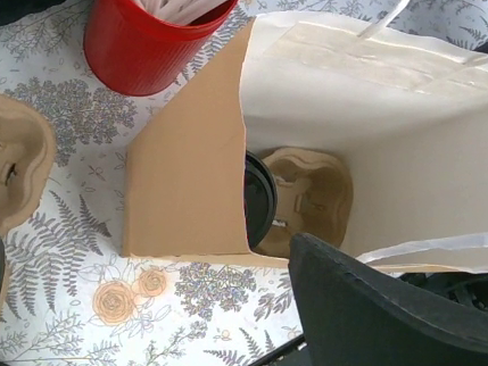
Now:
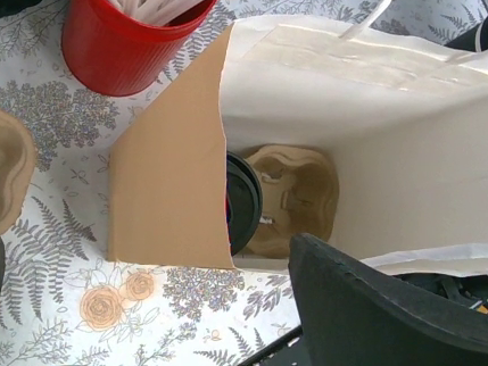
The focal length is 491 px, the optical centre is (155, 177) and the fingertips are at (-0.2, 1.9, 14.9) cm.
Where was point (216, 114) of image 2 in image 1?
[237, 106]
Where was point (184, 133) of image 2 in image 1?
[203, 125]
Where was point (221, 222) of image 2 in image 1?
[238, 214]
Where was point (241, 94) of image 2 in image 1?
[259, 94]
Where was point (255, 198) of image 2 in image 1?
[270, 199]
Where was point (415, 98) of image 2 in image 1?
[431, 101]
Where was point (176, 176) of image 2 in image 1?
[194, 168]
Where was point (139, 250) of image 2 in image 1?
[154, 244]
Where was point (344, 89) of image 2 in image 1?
[361, 90]
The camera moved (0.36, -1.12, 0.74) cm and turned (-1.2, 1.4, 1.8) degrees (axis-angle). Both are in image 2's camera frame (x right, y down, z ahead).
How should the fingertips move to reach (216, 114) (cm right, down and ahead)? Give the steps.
Match in image 1: (237, 106)
Lens distortion: small
With the camera's turn undone = (237, 106) rotated by (1.2, -1.4, -1.8) degrees = (223, 93)
Disparity in y = 93 − 114 = -21 px
Pixels from centre = 93 − 177 = -84 px
Depth = (focal length × move down − pixels from centre × move ahead) ÷ disparity = (491 × (-1.12) − (-84) × 0.74) ÷ (-21) = (-549.92 − (-62.16)) ÷ (-21) = -487.76 ÷ (-21) = 23.2 cm
Right of the camera = (x − centre x) × depth ÷ focal length = (216 − 155) × 23.2 ÷ 491 = 2.9 cm
Down from the camera = (y − centre y) × depth ÷ focal length = (114 − 177) × 23.2 ÷ 491 = -3.0 cm
From the fingertips = (right, down, depth) − fingertips = (2.9, -3.0, 23.2) − (-0.2, 1.9, 14.9) = (3.1, -4.9, 8.3) cm
If I closed now, would that point be between the fingertips? no
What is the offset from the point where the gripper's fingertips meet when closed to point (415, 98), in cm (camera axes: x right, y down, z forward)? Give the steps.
Match in image 1: (431, 101)
Lens distortion: small
With the camera's turn undone = (431, 101) rotated by (1.2, -1.4, -1.8) degrees = (414, 83)
Disparity in y = 83 − 98 = -15 px
Pixels from centre = 83 − 177 = -94 px
Depth = (focal length × move down − pixels from centre × move ahead) ÷ disparity = (491 × (-1.12) − (-94) × 0.74) ÷ (-15) = (-549.92 − (-69.56)) ÷ (-15) = -480.36 ÷ (-15) = 32.0 cm
Right of the camera ≈ 17.1 cm
Down from the camera ≈ -5.2 cm
From the fingertips = (right, down, depth) − fingertips = (17.1, -5.2, 32.0) − (-0.2, 1.9, 14.9) = (17.3, -7.1, 17.1) cm
If I closed now, would that point be between the fingertips? no
